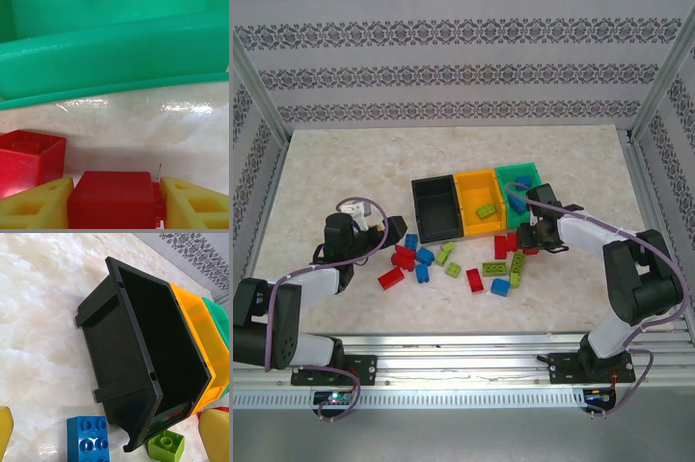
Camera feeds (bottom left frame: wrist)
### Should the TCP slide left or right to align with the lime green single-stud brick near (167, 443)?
right

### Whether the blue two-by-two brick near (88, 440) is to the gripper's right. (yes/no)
no

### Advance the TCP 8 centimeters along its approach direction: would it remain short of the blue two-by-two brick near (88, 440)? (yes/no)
no

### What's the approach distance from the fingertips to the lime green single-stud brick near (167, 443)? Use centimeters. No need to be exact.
roughly 8 centimeters

